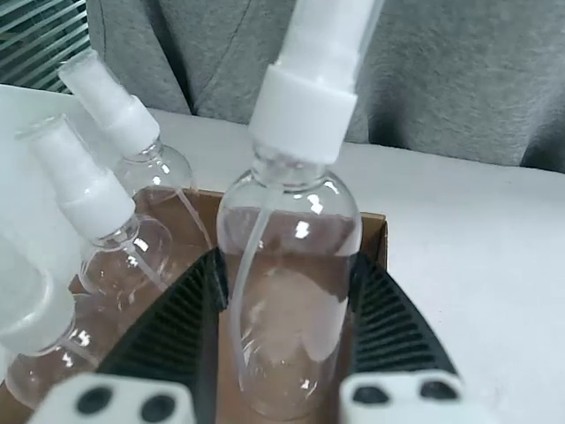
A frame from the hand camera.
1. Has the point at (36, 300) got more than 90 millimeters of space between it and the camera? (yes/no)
yes
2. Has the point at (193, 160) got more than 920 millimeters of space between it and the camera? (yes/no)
no
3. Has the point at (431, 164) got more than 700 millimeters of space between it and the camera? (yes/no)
no
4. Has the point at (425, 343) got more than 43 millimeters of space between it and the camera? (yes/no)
yes
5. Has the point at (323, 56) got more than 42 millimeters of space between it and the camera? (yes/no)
yes
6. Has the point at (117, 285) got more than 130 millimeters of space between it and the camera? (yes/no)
yes
